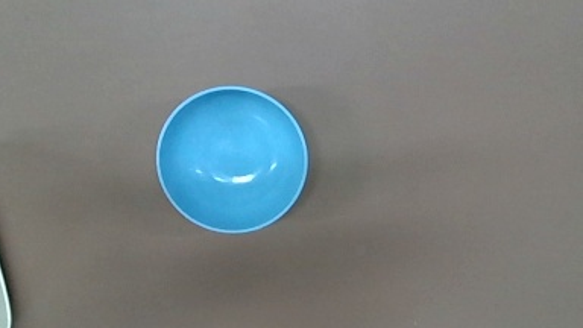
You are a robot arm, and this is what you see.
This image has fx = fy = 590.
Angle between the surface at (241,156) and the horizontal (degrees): 2
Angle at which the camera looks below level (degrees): 77
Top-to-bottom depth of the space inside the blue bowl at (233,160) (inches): 1.5
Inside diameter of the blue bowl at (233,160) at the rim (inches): 5.0
